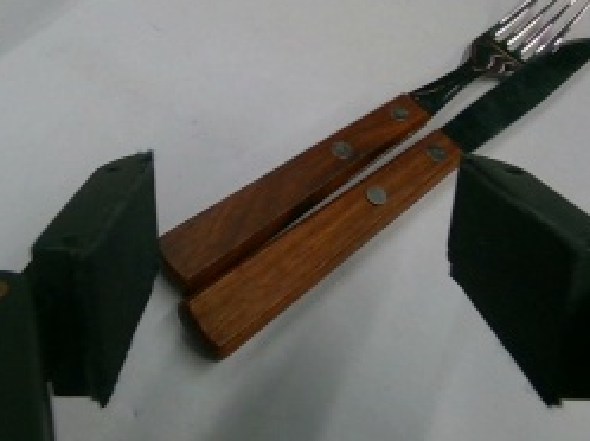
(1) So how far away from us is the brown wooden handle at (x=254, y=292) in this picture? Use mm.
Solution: about 124 mm
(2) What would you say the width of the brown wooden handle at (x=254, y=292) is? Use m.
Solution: about 0.015 m
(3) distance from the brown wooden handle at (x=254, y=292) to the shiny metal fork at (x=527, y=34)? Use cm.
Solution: about 17.0 cm
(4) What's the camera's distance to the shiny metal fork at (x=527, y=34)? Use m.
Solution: about 0.217 m
